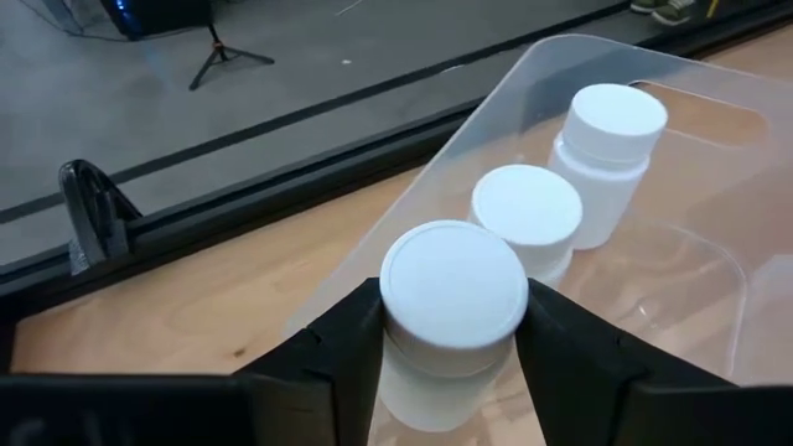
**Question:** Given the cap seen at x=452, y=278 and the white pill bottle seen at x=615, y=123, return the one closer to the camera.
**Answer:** cap

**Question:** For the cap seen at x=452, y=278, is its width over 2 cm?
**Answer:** yes

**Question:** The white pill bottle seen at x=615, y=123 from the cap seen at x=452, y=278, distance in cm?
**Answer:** 10.3

